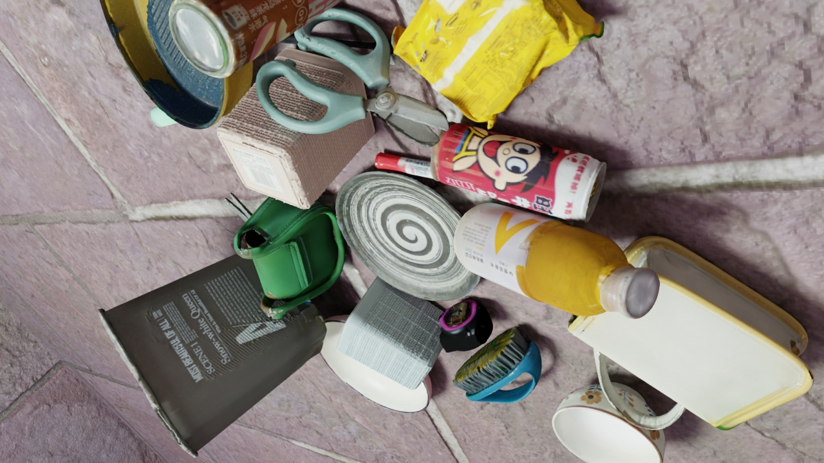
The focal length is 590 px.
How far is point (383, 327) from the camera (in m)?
0.673
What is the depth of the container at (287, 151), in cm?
53.5
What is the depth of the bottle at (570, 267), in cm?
47.9
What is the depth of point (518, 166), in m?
0.455
